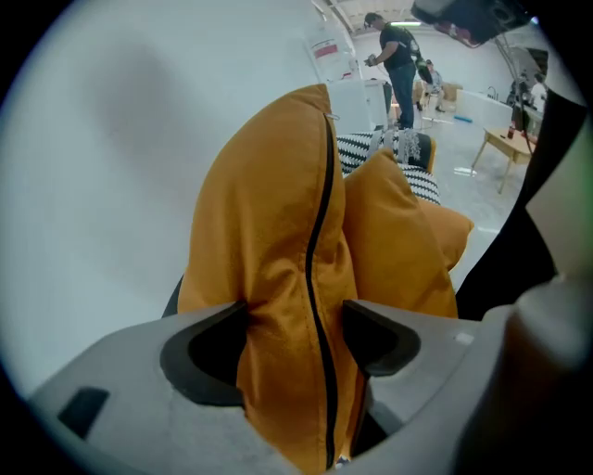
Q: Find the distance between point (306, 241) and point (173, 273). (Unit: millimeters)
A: 404
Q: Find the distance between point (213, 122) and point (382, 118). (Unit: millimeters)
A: 2213
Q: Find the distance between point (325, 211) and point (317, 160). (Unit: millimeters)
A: 39
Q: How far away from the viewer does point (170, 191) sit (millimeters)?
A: 270
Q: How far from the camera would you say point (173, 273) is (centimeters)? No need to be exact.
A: 30
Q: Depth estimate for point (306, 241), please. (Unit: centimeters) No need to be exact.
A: 9
